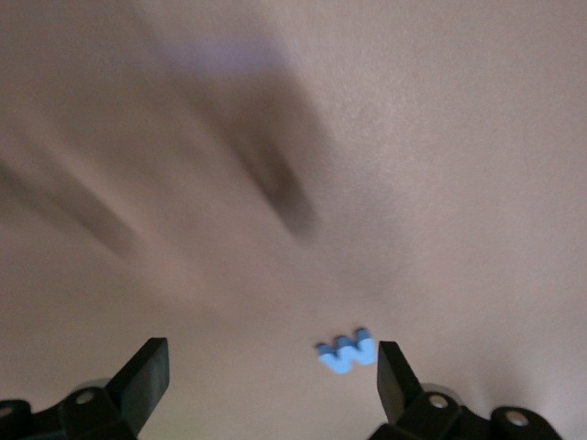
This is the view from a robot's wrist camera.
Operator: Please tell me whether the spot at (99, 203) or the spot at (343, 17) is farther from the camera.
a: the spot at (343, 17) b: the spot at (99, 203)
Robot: b
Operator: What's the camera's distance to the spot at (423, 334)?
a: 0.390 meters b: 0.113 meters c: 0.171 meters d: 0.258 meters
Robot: d
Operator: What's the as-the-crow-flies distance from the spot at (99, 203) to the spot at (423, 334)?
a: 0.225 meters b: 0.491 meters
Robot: a
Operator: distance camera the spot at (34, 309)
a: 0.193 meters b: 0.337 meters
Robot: a
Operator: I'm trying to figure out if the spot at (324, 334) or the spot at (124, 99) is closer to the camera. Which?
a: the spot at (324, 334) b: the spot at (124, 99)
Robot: b
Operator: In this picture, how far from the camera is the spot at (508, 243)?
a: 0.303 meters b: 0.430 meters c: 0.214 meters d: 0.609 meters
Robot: c
